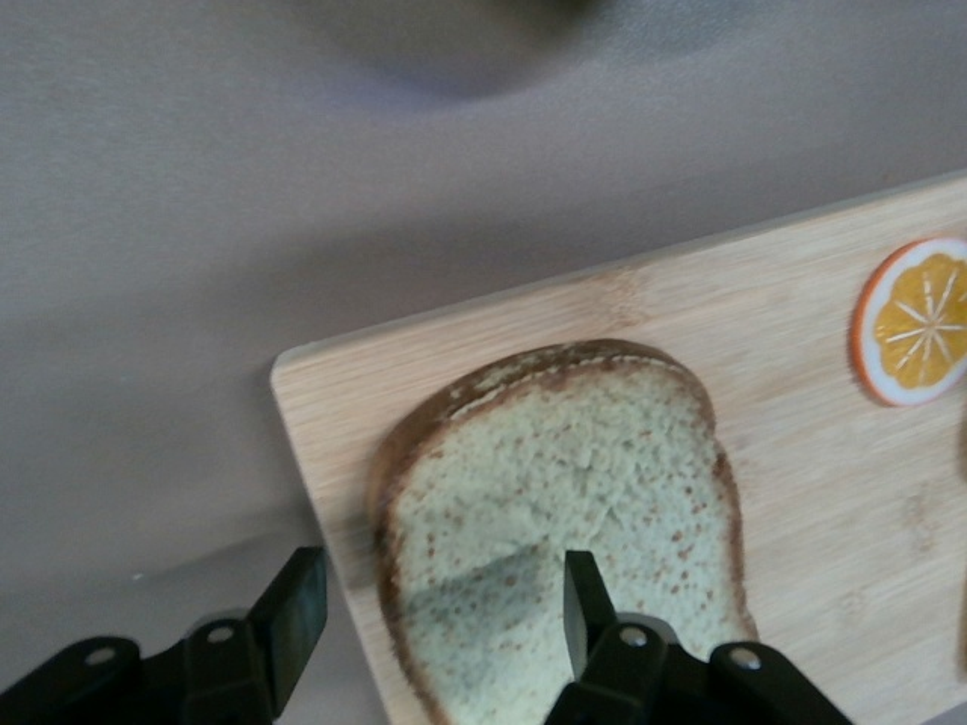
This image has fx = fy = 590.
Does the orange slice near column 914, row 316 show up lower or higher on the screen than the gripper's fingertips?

higher

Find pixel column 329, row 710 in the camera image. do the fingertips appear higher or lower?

higher

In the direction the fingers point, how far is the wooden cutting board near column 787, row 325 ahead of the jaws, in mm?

roughly 31 millimeters

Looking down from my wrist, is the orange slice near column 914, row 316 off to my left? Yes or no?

no

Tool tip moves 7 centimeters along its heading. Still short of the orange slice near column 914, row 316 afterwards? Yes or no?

no

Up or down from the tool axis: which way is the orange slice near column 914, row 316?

up

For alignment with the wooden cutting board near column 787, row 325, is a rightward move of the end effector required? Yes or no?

yes

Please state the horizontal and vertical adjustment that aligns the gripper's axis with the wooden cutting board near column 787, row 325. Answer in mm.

right: 108 millimeters, up: 69 millimeters

